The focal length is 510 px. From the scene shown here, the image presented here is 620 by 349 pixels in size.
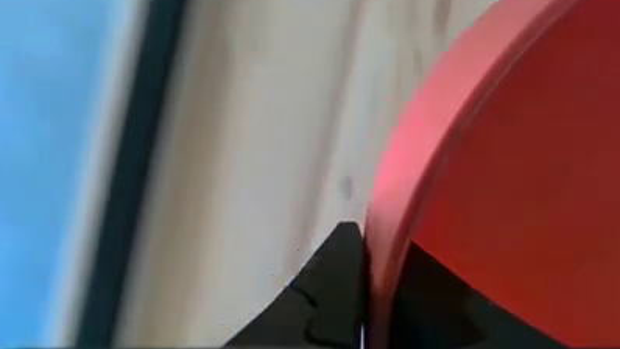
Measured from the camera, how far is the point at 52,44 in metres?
1.328

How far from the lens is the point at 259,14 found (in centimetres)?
28.2

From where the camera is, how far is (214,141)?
28.7cm

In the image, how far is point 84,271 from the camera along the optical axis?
29.0 cm

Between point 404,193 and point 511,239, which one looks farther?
point 511,239

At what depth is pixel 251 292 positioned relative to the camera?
281 mm

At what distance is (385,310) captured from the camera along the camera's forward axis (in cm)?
7.9

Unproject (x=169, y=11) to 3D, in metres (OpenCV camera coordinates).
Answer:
(-0.079, -0.092, 0.284)

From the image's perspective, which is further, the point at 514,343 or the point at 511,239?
the point at 511,239

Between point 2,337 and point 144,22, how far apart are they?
138.2 centimetres

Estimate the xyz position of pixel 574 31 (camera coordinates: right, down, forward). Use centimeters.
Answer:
(5.8, -3.1, 10.7)

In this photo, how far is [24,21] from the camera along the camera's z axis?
1.353 metres

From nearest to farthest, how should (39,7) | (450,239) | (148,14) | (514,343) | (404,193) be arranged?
(514,343)
(404,193)
(450,239)
(148,14)
(39,7)

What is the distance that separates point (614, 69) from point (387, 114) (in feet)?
0.508

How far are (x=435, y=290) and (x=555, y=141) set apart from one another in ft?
0.220

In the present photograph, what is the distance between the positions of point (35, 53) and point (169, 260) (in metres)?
1.286

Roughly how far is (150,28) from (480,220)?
22.9 centimetres

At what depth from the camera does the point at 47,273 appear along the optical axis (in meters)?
1.316

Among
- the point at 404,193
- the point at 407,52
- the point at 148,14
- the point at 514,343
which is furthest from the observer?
the point at 148,14

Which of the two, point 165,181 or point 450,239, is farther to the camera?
point 165,181

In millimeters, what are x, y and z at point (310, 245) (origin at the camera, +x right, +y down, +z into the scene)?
(1, 38, 273)

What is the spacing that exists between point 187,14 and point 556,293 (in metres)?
0.242

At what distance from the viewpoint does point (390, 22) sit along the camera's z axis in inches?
10.44
